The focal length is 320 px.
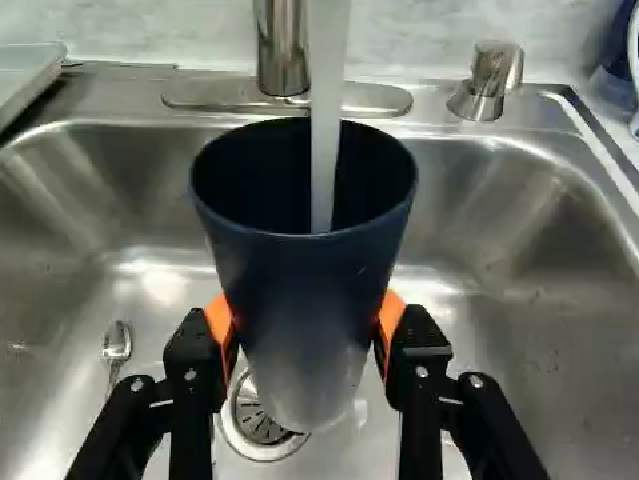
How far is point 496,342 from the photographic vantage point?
36.8 centimetres

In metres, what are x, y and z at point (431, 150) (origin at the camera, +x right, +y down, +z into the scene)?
(0.108, -0.087, 0.312)

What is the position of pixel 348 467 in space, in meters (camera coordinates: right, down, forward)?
(0.029, 0.229, 0.319)

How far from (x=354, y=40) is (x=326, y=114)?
11.74 inches

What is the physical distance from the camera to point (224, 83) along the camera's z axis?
335 mm

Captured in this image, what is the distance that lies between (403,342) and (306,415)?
0.06 meters

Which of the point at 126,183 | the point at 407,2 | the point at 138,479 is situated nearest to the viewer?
the point at 138,479

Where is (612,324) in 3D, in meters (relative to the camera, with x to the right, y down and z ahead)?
(0.209, 0.060, 0.232)

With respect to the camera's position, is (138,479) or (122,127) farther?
(122,127)

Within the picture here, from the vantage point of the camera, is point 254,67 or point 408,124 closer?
point 408,124

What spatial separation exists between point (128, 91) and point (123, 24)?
0.08m

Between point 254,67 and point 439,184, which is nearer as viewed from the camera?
point 439,184

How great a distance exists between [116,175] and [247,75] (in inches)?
7.33

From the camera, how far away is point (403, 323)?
5.46 inches

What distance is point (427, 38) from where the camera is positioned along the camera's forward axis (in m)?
0.35

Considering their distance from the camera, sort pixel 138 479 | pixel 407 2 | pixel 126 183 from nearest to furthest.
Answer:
1. pixel 138 479
2. pixel 407 2
3. pixel 126 183

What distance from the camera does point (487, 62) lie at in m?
0.28

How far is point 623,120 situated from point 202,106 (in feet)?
1.40

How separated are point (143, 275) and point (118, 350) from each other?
9.9 cm

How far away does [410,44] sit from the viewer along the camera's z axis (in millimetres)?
353

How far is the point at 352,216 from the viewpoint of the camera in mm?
150

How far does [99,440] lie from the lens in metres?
0.10

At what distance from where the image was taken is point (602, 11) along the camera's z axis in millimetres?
324
